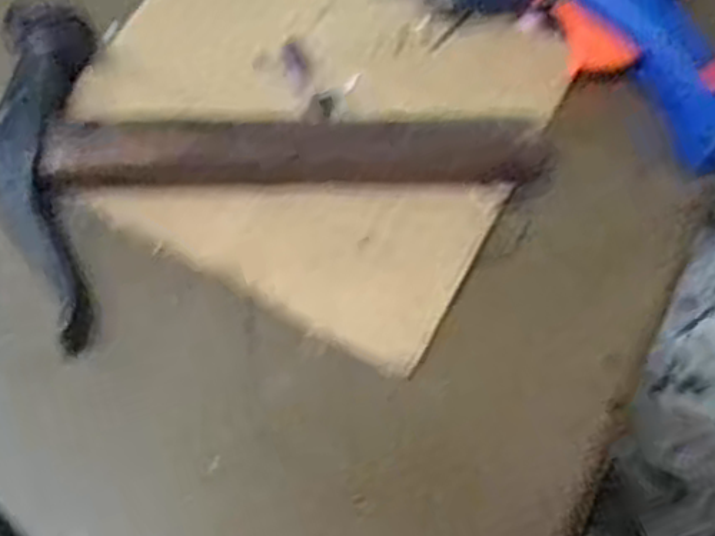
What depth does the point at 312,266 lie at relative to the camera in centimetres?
33.9

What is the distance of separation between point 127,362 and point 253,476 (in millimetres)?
52

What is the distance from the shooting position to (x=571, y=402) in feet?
1.09

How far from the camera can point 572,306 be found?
35.3 cm

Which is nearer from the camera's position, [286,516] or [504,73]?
[286,516]

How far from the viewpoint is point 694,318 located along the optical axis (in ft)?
1.64

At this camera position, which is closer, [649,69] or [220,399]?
[220,399]

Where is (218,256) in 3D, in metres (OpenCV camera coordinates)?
(-0.045, -0.004, 0.332)

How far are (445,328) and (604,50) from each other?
0.423 feet

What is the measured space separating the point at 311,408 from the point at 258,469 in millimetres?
25

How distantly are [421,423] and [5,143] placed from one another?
0.16 meters

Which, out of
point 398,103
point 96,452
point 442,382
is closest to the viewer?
point 96,452

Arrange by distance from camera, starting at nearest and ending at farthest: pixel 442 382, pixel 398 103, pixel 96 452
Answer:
pixel 96 452, pixel 442 382, pixel 398 103

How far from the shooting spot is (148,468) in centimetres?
30.1

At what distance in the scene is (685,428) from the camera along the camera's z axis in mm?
544

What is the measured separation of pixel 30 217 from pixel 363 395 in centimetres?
11.7

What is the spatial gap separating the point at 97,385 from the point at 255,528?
6.4 centimetres

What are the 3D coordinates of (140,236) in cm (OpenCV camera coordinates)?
(-7.0, -1.0, 32.8)

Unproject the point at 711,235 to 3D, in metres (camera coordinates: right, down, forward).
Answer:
(0.158, -0.015, 0.488)

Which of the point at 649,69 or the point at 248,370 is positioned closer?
the point at 248,370

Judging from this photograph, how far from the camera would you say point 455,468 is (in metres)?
0.32

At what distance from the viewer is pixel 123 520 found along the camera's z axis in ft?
0.96

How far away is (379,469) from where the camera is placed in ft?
1.03
